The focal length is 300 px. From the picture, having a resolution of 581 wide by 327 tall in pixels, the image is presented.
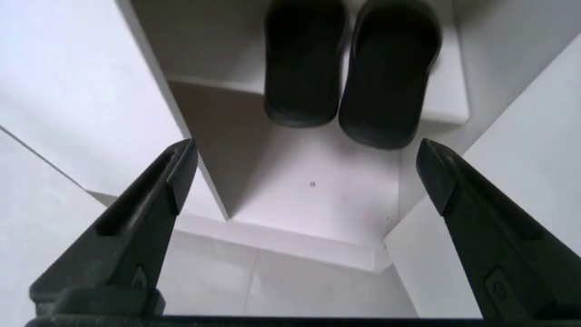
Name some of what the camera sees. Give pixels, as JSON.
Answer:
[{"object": "black slippers", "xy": [304, 59]}]

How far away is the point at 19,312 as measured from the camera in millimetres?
454

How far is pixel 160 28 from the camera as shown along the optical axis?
338mm

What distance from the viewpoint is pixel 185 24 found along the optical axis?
0.34 m

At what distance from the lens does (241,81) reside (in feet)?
0.98
